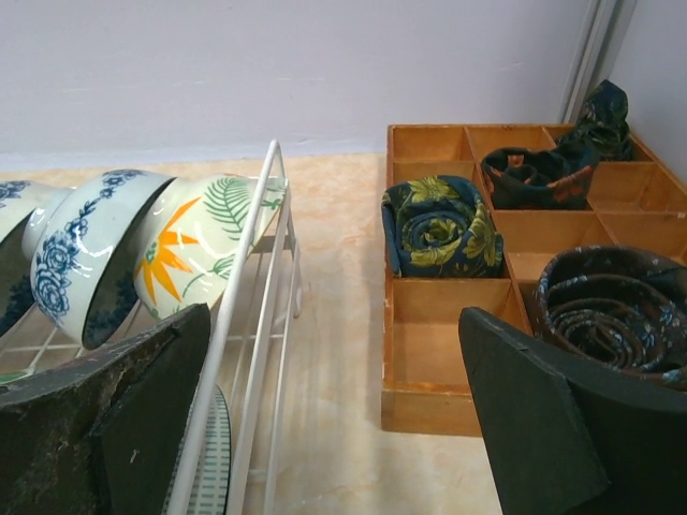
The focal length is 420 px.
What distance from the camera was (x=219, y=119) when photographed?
21.16 inches

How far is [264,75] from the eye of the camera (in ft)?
1.650

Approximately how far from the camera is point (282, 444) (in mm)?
259

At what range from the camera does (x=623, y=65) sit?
45.4cm

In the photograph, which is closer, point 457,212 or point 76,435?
point 76,435

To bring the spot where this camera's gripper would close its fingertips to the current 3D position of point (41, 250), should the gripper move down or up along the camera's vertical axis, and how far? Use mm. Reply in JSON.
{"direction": "up", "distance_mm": 25}

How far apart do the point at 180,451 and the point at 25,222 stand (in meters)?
0.181

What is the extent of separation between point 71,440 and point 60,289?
165 mm

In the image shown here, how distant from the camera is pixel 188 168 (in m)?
0.533

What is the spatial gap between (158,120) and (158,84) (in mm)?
47

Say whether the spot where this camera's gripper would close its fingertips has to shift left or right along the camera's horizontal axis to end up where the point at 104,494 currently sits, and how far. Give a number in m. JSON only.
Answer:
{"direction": "left", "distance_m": 0.045}

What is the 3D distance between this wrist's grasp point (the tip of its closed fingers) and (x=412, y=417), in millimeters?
129

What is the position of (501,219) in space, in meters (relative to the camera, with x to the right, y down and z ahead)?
(0.132, -0.035, 0.350)

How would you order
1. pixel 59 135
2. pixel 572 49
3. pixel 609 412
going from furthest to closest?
pixel 59 135, pixel 572 49, pixel 609 412

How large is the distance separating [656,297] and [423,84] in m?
0.364

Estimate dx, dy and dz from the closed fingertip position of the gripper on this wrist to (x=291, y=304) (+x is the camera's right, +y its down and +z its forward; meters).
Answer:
(-0.035, 0.013, 0.169)

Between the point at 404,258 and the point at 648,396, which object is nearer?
the point at 648,396

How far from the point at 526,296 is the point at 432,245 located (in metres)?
0.074

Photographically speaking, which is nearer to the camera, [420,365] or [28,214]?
[28,214]

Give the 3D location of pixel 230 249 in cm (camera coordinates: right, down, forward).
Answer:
(-5.6, -0.6, 21.0)

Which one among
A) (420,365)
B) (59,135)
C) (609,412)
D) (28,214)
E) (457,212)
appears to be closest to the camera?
(609,412)

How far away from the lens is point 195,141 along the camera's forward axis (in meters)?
0.555

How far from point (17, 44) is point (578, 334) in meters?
0.640

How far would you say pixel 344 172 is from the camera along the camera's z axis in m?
0.506

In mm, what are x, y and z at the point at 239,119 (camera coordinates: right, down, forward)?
(-132, -181, 538)

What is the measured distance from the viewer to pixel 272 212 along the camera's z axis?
22.4 cm

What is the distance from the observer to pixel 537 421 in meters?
0.092
